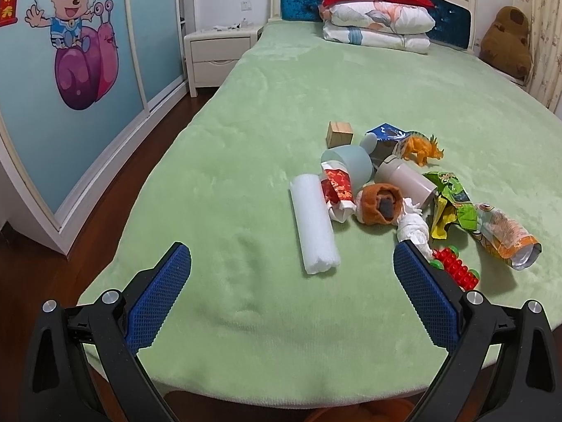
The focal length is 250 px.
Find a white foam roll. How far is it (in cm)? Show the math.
Location: (311, 211)
Endpoints: (297, 226), (329, 219)
Size in the image = sqrt((329 - 297)^2 + (226 - 219)^2) = 33 px
Actual size ≈ 3.5 cm
Depth = focal length * actual size / size in the image = 250 * 3.5 / 33 = 26.5 cm
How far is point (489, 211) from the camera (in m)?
0.242
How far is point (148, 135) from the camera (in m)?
1.359
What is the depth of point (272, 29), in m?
1.445
